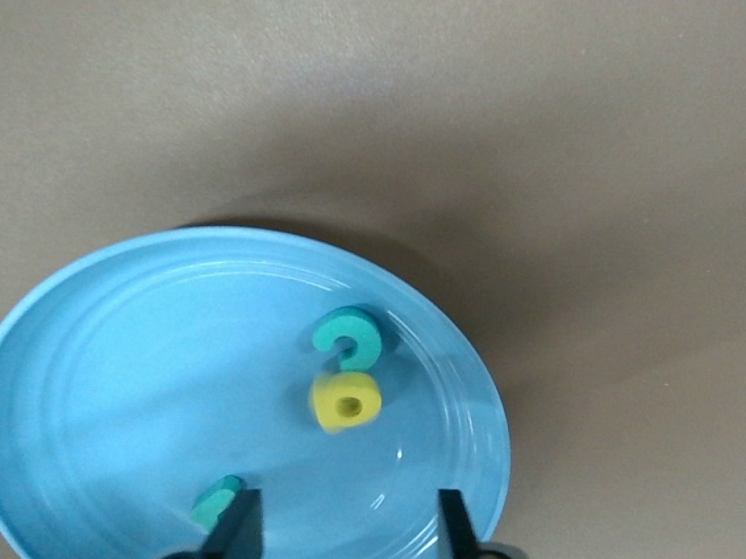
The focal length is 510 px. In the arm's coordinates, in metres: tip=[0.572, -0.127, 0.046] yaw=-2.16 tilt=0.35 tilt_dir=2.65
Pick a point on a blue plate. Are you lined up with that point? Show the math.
Blue plate: at (113, 393)
Going straight down, the gripper lands at: (350, 431)
Gap right in the image ~ -0.089 m
Gap up in the image ~ 0.021 m
Image right, in the arm's axes = (cos(yaw), sin(yaw)) = (cos(-2.16), sin(-2.16)) = (-0.556, -0.831)
Image up, in the arm's axes = (-sin(yaw), cos(yaw)) = (0.831, -0.556)
Move = gap right * image right + gap up * image up = -0.089 * (-0.556, -0.831) + 0.021 * (0.831, -0.556) = (0.067, 0.062) m
Target = tip + move = (0.572, -0.127) + (0.067, 0.062) = (0.639, -0.065) m
Length of the move = sqrt(0.067**2 + 0.062**2) = 0.091 m
Lined up (within 0.02 m)? 0.091 >= 0.02, so no
